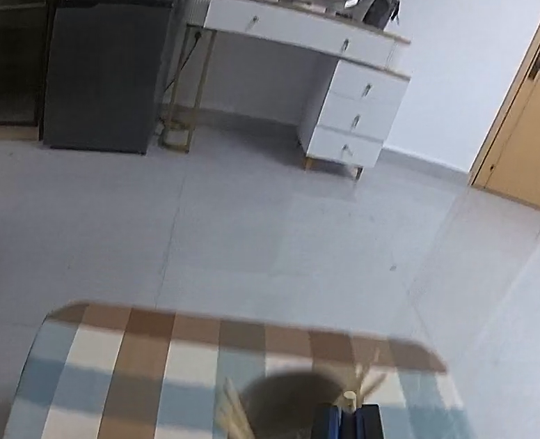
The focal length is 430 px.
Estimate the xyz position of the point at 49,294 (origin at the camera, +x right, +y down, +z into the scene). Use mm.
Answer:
(-581, 161, 1003)

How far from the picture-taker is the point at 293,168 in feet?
6.577

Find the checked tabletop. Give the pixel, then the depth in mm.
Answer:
(102, 396), 427 mm

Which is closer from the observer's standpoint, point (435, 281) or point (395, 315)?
point (395, 315)

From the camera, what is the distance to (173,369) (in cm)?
48.3

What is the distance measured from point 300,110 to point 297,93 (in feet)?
0.322

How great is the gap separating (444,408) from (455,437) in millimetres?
50

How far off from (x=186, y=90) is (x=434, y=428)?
1.991 metres

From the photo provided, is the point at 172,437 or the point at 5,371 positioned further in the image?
the point at 5,371

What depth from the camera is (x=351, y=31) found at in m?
1.623

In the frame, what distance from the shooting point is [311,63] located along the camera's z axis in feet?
7.088

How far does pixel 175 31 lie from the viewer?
1634mm

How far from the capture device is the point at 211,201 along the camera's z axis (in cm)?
157.9

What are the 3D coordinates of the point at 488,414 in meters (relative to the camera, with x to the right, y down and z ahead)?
(0.584, 0.511, 0.956)

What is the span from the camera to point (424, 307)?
51.74 inches

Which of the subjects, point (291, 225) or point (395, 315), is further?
point (291, 225)

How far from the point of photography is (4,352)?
81.8 cm

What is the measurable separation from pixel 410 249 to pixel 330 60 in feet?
2.937
